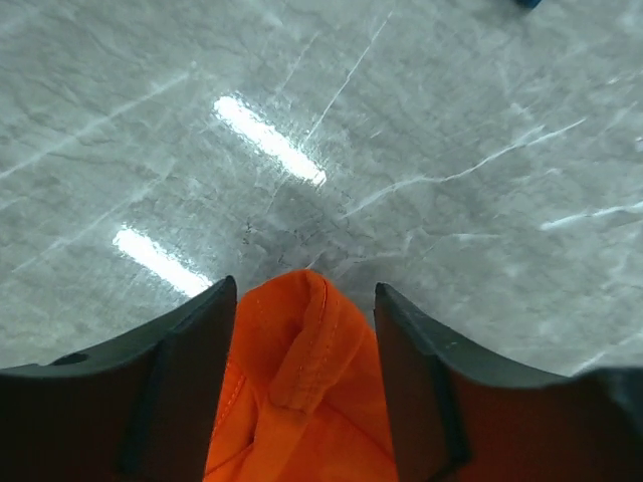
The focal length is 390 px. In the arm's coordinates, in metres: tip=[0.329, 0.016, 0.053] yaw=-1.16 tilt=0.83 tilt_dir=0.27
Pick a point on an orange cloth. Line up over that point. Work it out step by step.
Orange cloth: at (302, 417)
Spot straight below the gripper: (300, 283)
Error right in the picture: about 0.000 m
Error up in the picture: about -0.056 m
Picture right, in the arm's axes = (cos(yaw), sin(yaw)) = (cos(-1.16), sin(-1.16)) = (0.399, -0.917)
Picture up, in the arm's axes = (-sin(yaw), cos(yaw)) = (0.917, 0.399)
Move = error right * picture right + error up * picture up = 0.000 * (0.399, -0.917) + (-0.056) * (0.917, 0.399) = (-0.051, -0.022) m
Target = tip + move = (0.329, 0.016) + (-0.051, -0.022) = (0.278, -0.006) m
Distance to move = sqrt((-0.051)^2 + (-0.022)^2) = 0.056 m
Lined up before the move (within 0.02 m)? 0.056 >= 0.02, so no
